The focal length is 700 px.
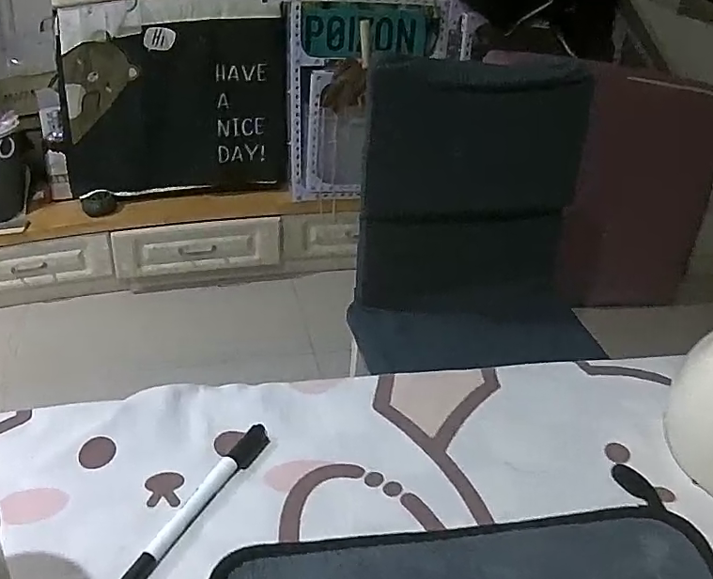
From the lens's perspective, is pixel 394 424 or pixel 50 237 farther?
pixel 50 237

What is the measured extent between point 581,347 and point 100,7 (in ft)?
4.767

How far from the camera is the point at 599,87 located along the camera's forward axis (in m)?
1.731

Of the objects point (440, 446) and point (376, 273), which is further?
point (376, 273)

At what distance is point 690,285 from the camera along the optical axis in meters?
2.354

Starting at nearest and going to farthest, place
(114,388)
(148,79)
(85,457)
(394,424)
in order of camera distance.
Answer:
(85,457)
(394,424)
(114,388)
(148,79)

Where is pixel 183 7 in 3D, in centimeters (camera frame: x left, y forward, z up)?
(43.6, 173.2, 76.9)

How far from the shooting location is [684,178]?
1.957 metres

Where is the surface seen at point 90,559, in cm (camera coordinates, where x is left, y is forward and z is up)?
(14.9, 35.0, -14.5)

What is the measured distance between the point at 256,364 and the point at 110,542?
140.9cm

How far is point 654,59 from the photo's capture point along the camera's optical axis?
76.48 inches

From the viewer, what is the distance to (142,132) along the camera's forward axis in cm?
188.5

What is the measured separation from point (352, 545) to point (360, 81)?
5.451 feet

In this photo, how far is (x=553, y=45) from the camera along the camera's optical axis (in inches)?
72.56

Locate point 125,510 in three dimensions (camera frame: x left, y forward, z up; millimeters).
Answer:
(137, 384, -127)

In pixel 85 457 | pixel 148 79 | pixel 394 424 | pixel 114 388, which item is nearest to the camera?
pixel 85 457

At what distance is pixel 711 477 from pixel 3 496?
464 millimetres

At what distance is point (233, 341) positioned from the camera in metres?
1.843

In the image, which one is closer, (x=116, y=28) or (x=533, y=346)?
(x=533, y=346)

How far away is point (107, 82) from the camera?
1794mm

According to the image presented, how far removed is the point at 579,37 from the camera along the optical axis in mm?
1836

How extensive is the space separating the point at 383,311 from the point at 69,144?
1.178m

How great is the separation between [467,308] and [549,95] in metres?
0.394
